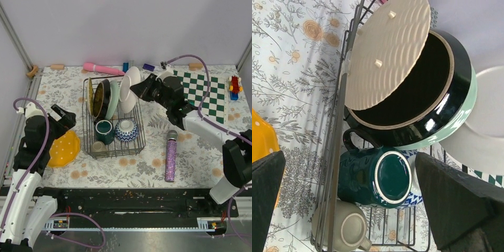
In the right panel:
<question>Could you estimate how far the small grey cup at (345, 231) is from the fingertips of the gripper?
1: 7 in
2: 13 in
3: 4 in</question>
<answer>1</answer>
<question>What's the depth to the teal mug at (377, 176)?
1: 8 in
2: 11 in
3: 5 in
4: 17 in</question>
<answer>2</answer>
